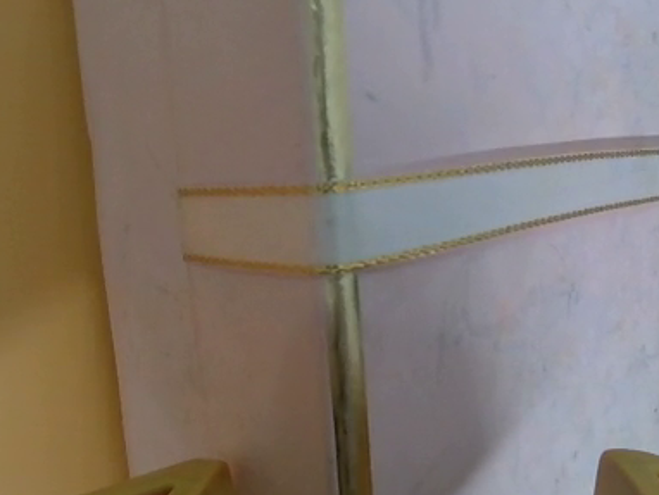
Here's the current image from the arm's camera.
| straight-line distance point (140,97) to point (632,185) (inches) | 3.3 |
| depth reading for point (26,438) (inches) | 5.0 |
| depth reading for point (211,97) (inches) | 3.4 |
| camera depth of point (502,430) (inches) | 3.8 |
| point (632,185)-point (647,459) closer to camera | point (647,459) |
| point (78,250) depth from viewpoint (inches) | 5.1 |
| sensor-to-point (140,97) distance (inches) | 4.0 |
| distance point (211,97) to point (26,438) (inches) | 3.1 |
